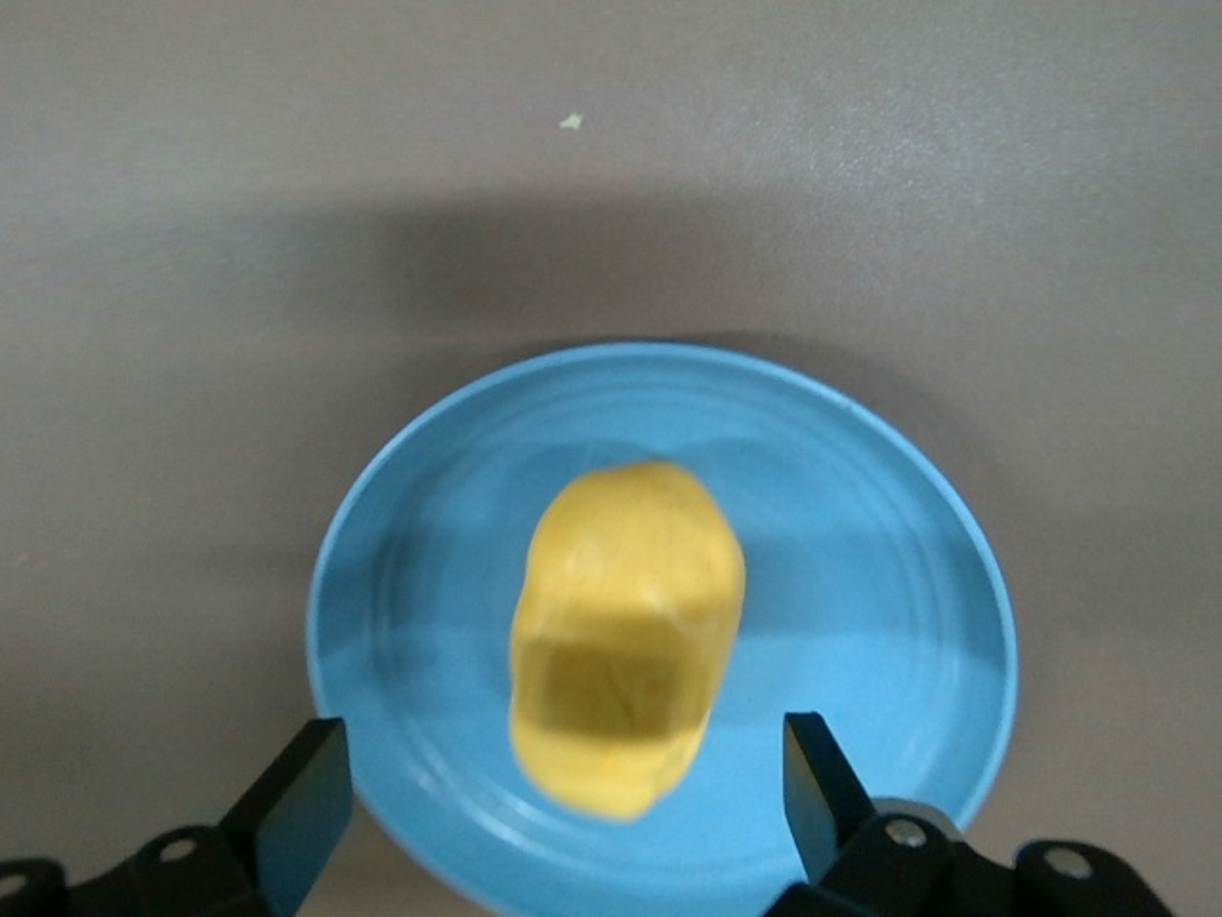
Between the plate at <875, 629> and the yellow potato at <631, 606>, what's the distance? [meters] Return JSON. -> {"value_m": 0.084}
